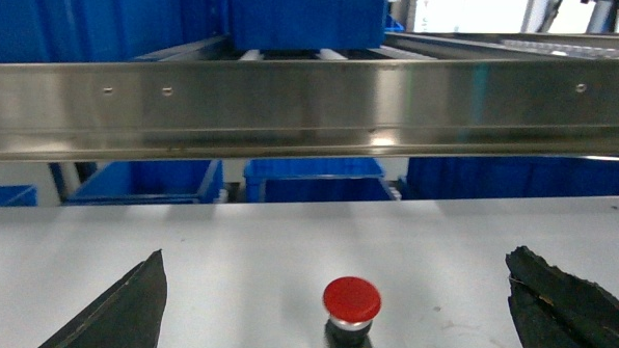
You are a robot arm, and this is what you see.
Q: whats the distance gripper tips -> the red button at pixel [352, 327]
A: 18.3 cm
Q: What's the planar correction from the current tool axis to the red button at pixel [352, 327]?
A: right 2.8 cm, down 14.6 cm
